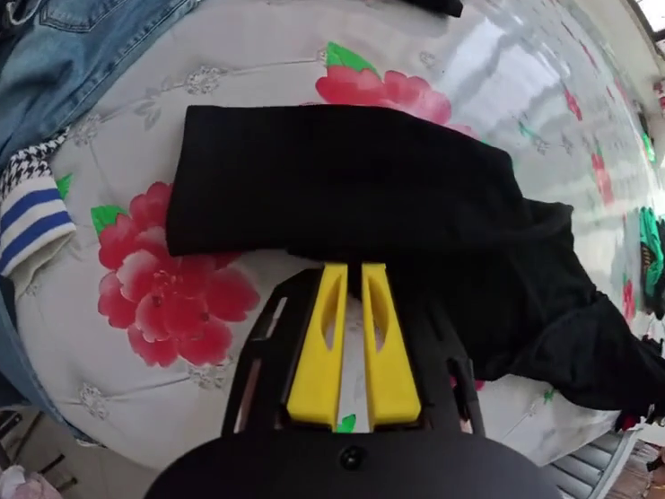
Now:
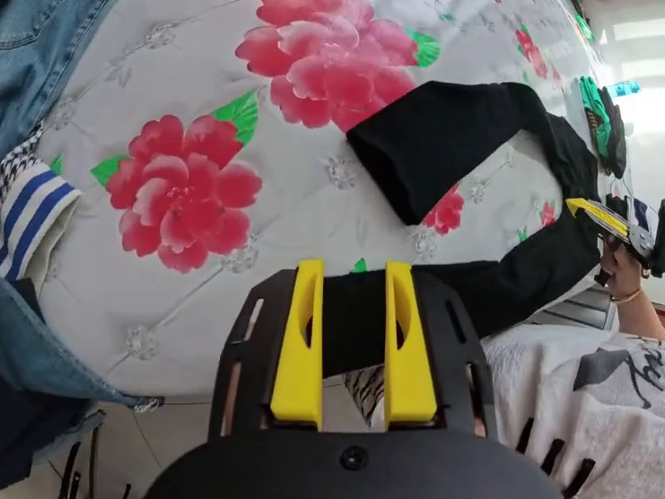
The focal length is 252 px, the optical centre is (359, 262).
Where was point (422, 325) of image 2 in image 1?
moved
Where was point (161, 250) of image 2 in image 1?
[132, 331]
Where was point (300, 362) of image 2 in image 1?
moved
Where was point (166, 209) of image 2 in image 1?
[148, 290]
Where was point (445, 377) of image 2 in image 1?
on the gripper
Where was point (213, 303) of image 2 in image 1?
[170, 406]
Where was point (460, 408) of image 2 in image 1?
on the gripper
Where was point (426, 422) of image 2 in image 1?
on the gripper
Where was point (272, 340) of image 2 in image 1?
on the gripper
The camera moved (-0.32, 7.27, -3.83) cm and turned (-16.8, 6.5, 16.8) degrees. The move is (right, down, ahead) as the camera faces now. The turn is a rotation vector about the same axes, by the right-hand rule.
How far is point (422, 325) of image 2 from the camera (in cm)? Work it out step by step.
Match in image 1: it moved, so can't triangulate
Depth by eye ≈ 8.7 cm
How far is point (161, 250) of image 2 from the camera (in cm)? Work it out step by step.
Match in image 1: (132, 331)
Lens distortion: too large to triangulate
Depth by eye ≈ 17.7 cm
